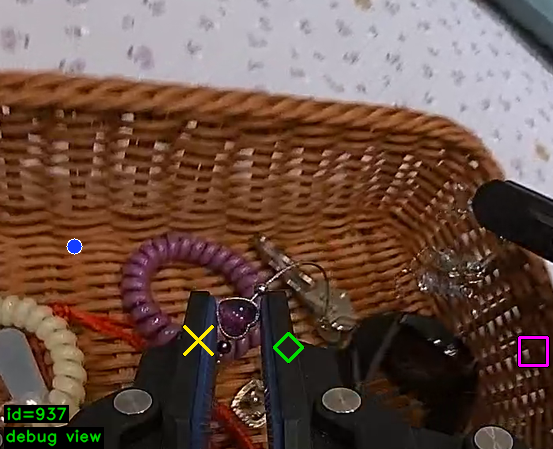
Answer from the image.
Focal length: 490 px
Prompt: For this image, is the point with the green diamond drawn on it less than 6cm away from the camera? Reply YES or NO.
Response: NO

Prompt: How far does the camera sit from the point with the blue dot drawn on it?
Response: about 17.2cm

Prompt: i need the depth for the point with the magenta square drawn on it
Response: about 19.8cm

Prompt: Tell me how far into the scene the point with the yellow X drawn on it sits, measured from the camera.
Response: about 10.5cm

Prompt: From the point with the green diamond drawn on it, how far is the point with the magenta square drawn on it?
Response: about 15.2cm

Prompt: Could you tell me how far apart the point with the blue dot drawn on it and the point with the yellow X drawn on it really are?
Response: about 9.1cm

